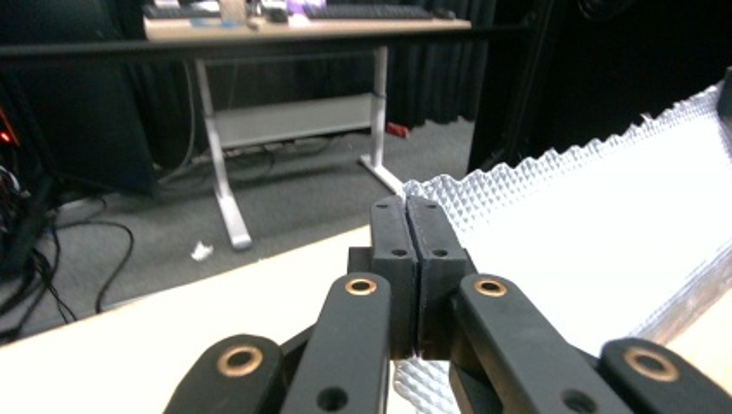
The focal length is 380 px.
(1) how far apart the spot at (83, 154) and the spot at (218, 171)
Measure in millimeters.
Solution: 485 millimeters
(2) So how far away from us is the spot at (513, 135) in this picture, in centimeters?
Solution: 138.6 centimeters
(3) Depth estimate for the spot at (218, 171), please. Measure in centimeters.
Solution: 149.4 centimeters
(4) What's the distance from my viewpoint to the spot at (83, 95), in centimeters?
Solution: 123.5 centimeters
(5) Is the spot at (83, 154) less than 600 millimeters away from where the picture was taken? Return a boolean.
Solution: false
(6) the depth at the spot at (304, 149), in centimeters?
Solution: 202.5 centimeters
